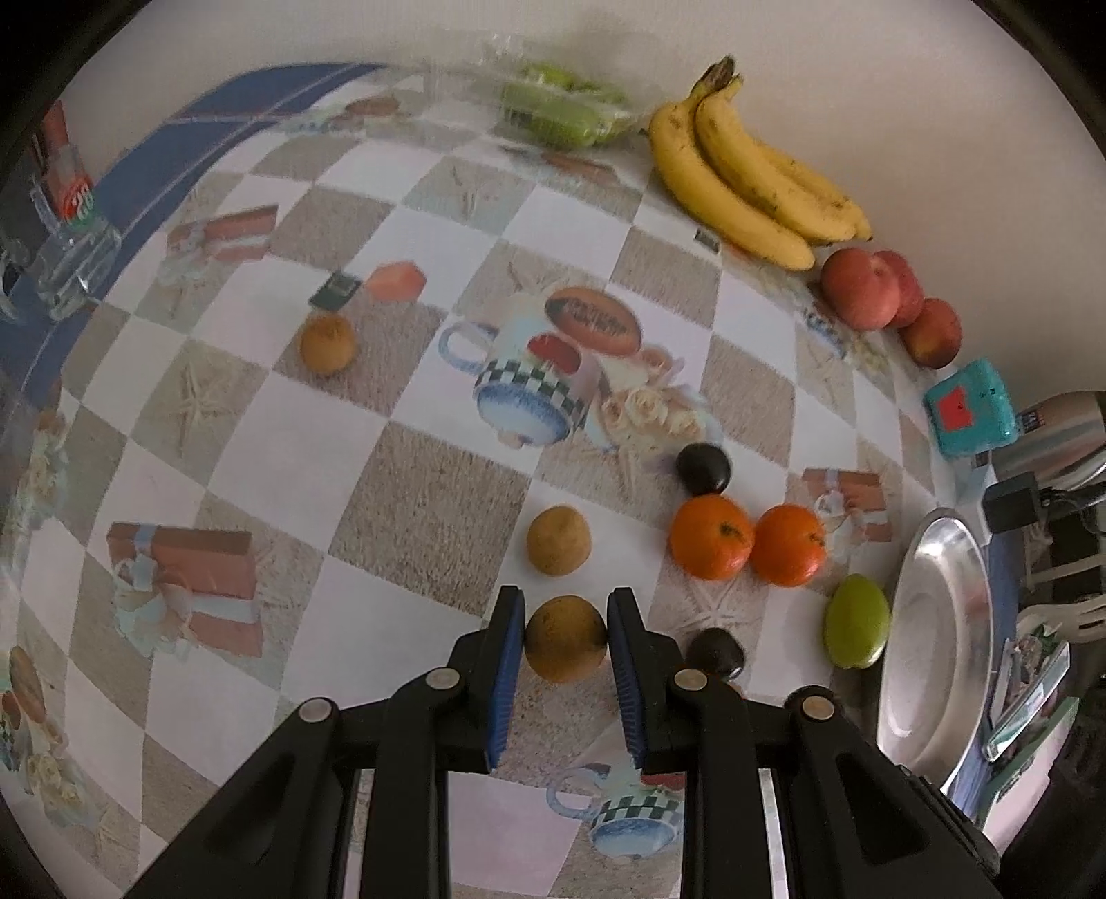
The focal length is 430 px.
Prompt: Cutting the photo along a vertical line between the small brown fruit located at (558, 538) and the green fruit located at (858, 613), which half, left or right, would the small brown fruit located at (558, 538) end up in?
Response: Left

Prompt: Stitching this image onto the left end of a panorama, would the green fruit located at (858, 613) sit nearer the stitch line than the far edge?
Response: Yes

